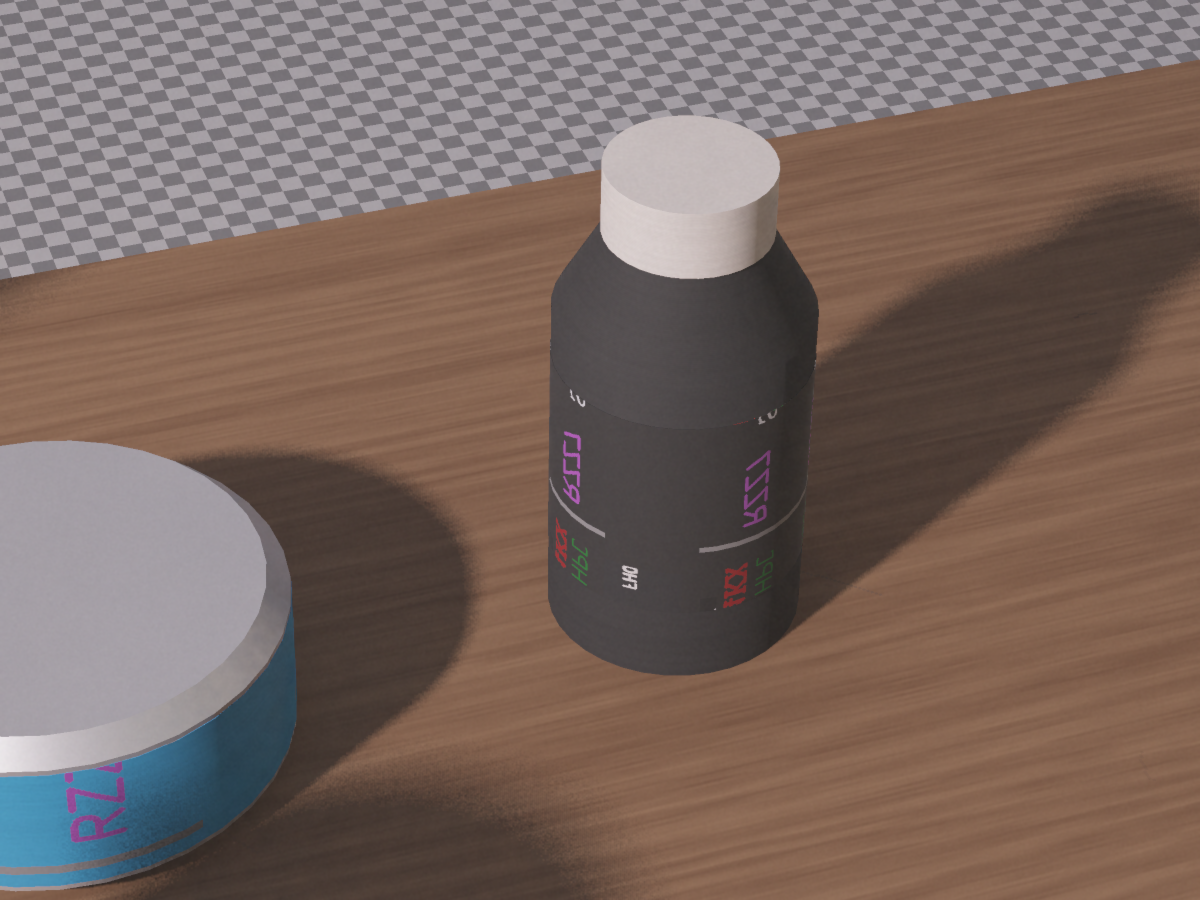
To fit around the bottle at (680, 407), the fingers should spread 0.045 meters.
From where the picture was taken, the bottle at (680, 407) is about 0.576 meters away.
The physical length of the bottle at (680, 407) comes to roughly 0.102 meters.
